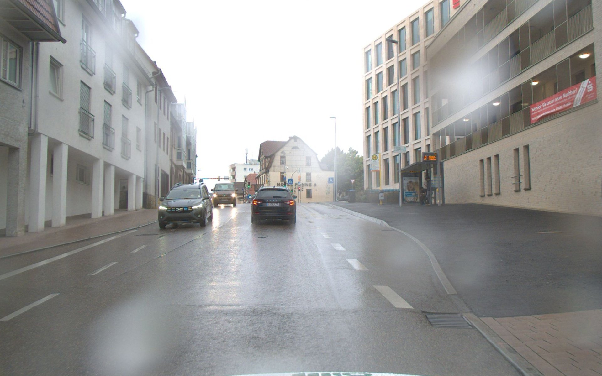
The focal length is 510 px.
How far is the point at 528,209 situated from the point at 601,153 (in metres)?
4.60

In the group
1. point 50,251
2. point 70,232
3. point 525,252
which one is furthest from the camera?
point 70,232

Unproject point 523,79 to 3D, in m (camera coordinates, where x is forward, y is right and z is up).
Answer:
(26.21, 11.24, 5.21)

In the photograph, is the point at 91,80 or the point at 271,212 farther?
the point at 91,80

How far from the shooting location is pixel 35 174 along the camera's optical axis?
1726 cm

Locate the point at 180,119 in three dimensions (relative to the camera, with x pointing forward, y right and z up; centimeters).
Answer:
(4703, -1164, 581)

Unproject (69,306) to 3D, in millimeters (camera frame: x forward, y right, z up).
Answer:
(6737, -3154, -1549)

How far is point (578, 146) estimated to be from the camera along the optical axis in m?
21.7

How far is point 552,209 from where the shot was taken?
76.9 feet

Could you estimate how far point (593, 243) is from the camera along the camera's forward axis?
1151 centimetres

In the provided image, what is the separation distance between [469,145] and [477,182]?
258 cm

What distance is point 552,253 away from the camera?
421 inches

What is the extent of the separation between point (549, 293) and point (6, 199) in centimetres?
1775

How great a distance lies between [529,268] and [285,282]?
4495 mm

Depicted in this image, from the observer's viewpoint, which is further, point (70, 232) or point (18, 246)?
point (70, 232)

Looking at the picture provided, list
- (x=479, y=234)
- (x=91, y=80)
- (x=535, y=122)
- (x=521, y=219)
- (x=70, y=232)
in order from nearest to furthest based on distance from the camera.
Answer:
(x=479, y=234), (x=70, y=232), (x=521, y=219), (x=91, y=80), (x=535, y=122)

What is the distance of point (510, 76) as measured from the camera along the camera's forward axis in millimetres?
27524

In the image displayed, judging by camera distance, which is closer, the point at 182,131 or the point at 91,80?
the point at 91,80

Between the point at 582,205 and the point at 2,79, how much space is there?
72.1ft

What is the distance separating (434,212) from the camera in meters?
25.5

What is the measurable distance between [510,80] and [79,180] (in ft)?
76.4

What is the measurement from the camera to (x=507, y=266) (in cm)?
953

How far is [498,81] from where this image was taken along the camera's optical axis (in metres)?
29.0
